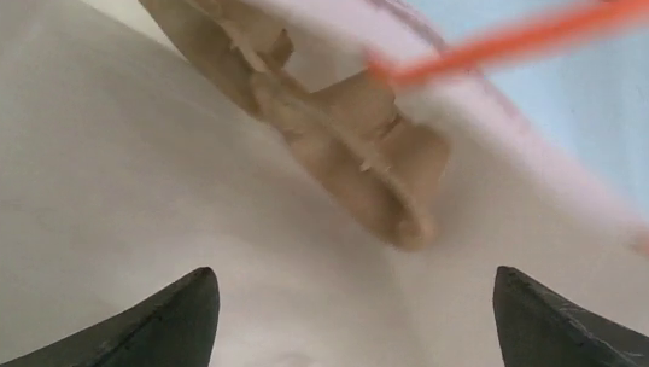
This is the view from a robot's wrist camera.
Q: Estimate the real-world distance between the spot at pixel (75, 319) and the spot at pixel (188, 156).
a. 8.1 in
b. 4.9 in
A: b. 4.9 in
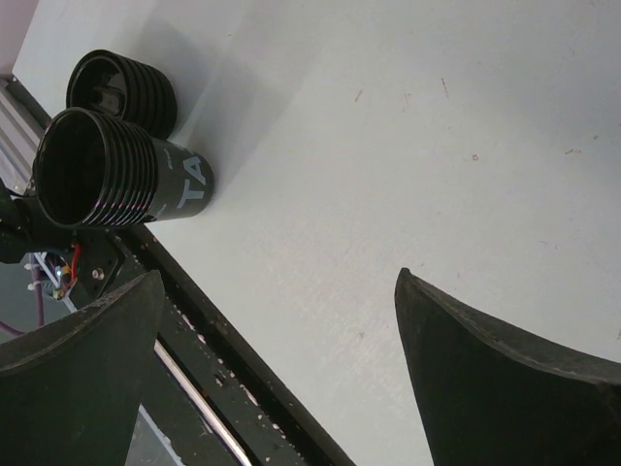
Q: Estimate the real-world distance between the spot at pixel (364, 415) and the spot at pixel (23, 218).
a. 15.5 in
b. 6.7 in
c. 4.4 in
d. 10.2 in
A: a. 15.5 in
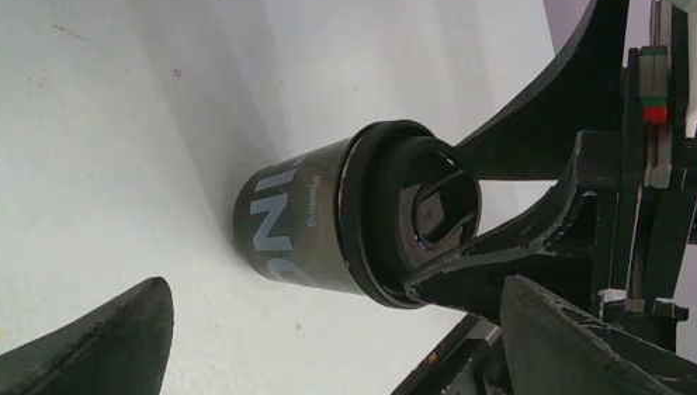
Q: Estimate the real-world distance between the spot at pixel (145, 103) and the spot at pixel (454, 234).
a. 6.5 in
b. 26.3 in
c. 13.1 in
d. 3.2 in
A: a. 6.5 in
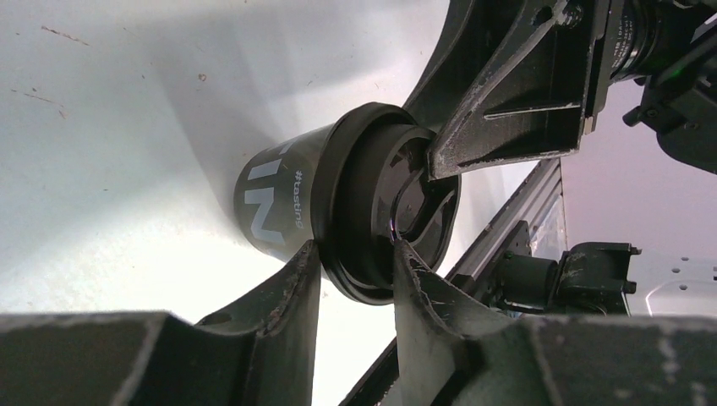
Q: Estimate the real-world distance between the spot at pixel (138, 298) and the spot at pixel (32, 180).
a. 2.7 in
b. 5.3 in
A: a. 2.7 in
